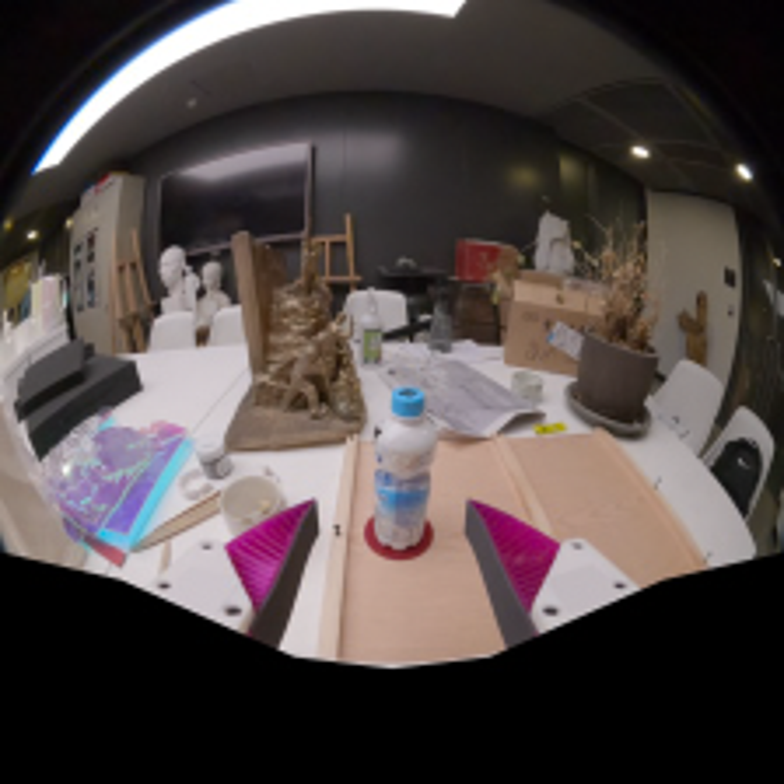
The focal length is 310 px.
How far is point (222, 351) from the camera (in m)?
1.028
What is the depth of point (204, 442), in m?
0.427
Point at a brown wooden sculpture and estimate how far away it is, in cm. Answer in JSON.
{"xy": [306, 390], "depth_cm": 54.9}
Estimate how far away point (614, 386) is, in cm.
58.4
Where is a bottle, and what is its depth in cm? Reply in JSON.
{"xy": [407, 442], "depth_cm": 27.2}
